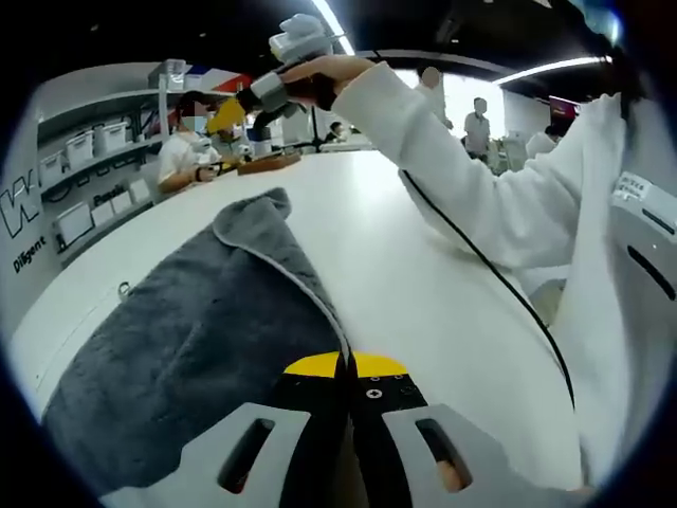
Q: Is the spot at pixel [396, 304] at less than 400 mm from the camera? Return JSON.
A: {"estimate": true}
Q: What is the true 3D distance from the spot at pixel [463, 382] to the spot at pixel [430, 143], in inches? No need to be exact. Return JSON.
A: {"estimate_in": 8}
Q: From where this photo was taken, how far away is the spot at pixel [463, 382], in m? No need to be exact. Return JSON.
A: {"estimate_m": 0.11}
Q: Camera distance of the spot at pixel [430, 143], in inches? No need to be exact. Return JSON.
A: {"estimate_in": 8}
